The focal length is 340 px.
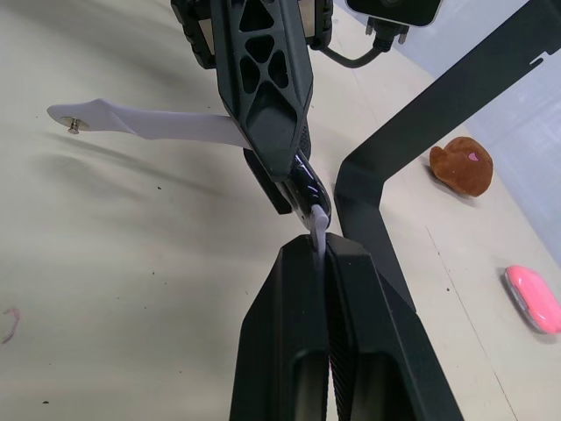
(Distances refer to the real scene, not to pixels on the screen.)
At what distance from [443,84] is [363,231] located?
11.9 centimetres

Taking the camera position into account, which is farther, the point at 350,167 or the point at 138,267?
the point at 350,167

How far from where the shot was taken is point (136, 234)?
156 mm

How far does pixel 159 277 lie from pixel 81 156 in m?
0.07

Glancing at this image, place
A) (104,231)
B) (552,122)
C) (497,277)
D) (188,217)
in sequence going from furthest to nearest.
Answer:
(552,122) → (497,277) → (188,217) → (104,231)

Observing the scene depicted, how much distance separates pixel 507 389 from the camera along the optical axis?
268 millimetres

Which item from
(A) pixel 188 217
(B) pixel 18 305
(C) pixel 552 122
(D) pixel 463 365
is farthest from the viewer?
(C) pixel 552 122

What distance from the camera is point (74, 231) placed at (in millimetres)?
140

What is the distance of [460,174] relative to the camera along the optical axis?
0.43 metres

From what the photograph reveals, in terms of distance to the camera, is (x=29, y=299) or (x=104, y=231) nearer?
(x=29, y=299)

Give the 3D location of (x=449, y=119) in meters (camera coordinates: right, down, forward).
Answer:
(0.115, -0.061, 0.232)

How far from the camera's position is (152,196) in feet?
0.56

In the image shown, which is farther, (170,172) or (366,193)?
(366,193)

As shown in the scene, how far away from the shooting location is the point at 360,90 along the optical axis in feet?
1.51

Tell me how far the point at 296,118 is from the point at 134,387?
0.11m

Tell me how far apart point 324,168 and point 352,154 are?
28 millimetres

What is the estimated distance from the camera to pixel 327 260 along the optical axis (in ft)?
0.26

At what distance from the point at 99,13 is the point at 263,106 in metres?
0.21

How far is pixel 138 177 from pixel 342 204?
0.520 feet

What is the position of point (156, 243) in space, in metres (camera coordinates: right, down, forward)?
(-0.058, 0.016, 0.160)

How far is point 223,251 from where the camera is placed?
180 mm

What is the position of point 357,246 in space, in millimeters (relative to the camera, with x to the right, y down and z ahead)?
(18, 9, 82)

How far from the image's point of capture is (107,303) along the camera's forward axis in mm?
133
